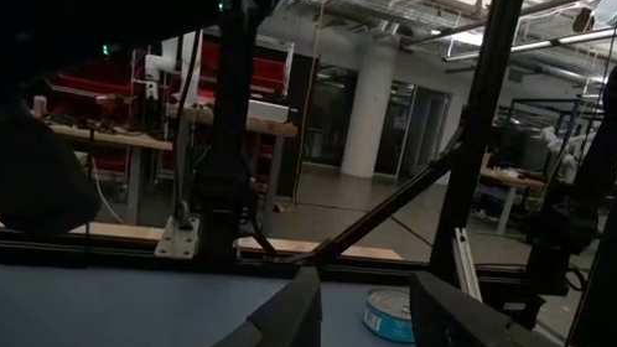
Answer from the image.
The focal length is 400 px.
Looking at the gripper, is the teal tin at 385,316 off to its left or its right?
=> right
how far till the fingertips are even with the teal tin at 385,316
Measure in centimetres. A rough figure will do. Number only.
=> 31
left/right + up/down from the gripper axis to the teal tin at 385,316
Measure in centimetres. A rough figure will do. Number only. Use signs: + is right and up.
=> (5, -21)
